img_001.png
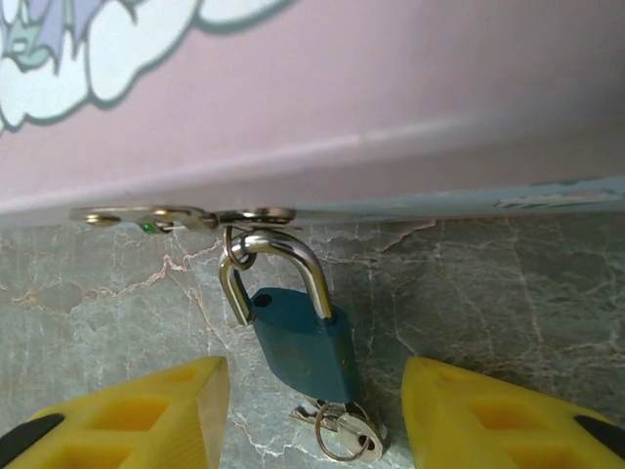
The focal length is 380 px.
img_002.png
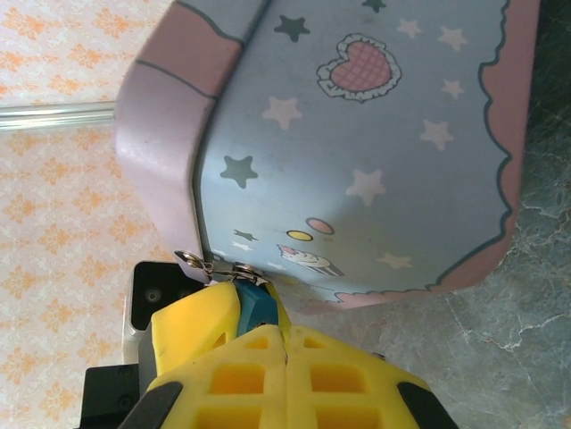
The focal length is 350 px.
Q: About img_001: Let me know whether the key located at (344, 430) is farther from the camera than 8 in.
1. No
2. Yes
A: 1
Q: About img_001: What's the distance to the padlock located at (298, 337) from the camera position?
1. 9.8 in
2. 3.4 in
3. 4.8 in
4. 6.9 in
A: 2
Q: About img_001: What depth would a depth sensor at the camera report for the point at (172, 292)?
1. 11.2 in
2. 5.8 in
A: 2
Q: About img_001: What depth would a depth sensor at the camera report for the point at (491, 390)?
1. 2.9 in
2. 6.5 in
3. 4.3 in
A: 1
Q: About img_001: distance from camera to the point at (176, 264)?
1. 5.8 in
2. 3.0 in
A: 1
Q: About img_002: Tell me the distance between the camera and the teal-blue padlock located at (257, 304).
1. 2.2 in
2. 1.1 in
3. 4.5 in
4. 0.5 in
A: 3
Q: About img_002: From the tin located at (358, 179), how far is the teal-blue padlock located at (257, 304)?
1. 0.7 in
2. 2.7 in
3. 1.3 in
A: 2
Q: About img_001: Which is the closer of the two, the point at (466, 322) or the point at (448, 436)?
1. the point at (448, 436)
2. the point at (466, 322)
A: 1
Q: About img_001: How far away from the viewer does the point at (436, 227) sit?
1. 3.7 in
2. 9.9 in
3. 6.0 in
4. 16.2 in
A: 1
